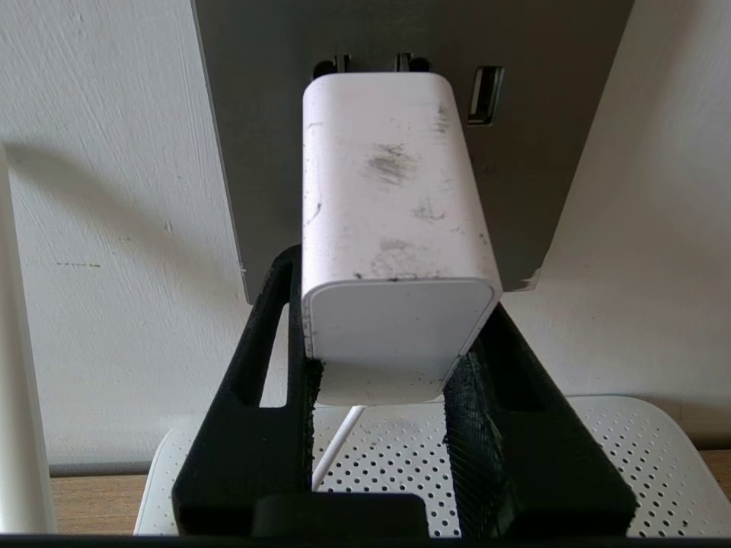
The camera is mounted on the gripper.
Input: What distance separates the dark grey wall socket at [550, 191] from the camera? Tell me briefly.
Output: It's 5.1 in away.
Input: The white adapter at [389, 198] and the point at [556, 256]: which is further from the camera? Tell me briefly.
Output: My answer is the point at [556, 256].
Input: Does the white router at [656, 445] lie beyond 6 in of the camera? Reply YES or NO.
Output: YES
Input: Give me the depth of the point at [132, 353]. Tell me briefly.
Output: Somewhere near 6.8 in.
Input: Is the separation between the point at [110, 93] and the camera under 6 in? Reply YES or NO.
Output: YES
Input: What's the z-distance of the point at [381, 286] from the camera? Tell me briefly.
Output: About 2.9 in from the camera.
